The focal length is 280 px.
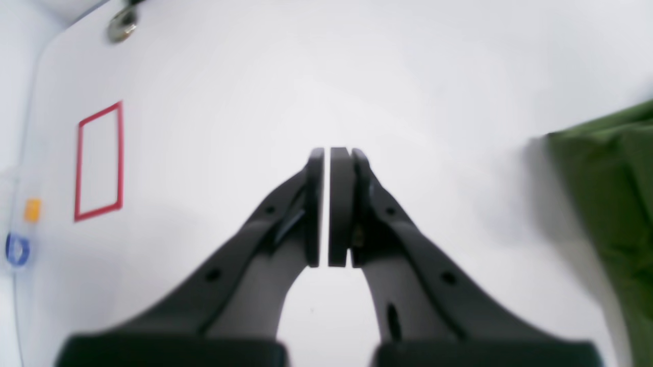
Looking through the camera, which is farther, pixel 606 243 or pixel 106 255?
pixel 106 255

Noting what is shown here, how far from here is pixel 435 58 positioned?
0.266 meters

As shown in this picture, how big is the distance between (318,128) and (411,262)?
24.7 cm

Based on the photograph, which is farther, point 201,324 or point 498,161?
point 498,161

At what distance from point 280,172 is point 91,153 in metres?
0.377

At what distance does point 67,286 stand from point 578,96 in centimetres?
64.8

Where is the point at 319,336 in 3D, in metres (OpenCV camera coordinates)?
(-0.012, 0.138, 0.253)

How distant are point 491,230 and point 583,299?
0.244ft

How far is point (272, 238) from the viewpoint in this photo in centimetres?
7.7

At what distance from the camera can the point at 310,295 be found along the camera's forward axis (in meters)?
0.263

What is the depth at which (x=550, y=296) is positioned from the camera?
200 millimetres

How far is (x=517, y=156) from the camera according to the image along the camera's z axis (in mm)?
225

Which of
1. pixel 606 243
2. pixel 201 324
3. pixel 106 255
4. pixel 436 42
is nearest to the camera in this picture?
pixel 201 324

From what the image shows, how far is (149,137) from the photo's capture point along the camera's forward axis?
1.343ft

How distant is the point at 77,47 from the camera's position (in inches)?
22.40

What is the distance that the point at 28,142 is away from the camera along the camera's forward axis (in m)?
0.560

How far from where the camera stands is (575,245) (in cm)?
20.2

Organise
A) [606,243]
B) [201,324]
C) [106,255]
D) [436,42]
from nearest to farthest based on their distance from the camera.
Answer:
1. [201,324]
2. [606,243]
3. [436,42]
4. [106,255]

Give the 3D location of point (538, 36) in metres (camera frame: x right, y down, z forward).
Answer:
(0.178, -0.129, 0.236)

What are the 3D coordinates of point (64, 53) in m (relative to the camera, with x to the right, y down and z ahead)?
(-0.577, -0.288, 0.586)

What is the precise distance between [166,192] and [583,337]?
0.442 metres

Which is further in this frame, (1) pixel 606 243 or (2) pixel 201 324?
(1) pixel 606 243

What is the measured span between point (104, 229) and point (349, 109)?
0.385 meters
